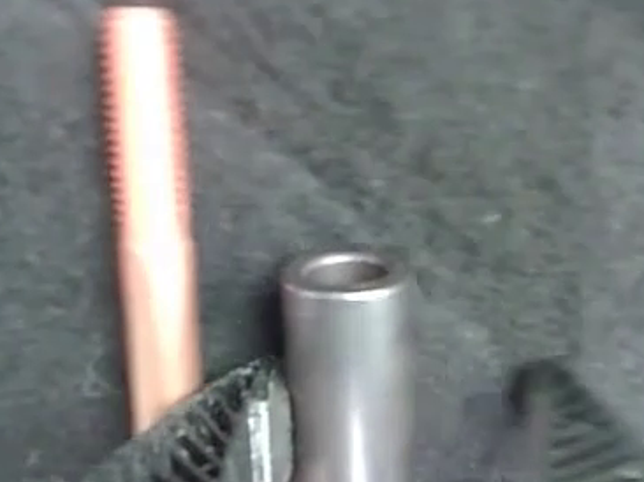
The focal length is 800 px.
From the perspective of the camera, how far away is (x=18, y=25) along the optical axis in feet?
0.377

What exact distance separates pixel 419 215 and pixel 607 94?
1.28 inches

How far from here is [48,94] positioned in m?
0.118

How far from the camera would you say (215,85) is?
0.381 feet

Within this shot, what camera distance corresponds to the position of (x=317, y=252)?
12.2cm

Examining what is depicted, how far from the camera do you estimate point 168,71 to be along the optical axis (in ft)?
0.376

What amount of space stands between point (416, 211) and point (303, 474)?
0.142 feet

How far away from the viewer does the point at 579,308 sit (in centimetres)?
12.7

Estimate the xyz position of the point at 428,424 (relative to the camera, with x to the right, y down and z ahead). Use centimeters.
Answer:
(1.8, 3.1, 13.3)

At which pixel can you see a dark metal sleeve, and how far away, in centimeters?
(349, 382), 11.2 centimeters

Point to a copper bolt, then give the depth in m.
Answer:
(152,303), 0.121 m

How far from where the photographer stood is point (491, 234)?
4.87 inches

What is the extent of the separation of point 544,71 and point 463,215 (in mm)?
24

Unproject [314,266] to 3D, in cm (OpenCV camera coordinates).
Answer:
(-0.1, 0.4, 12.1)

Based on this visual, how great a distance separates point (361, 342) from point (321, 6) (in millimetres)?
47

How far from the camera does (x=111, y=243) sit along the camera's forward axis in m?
0.124
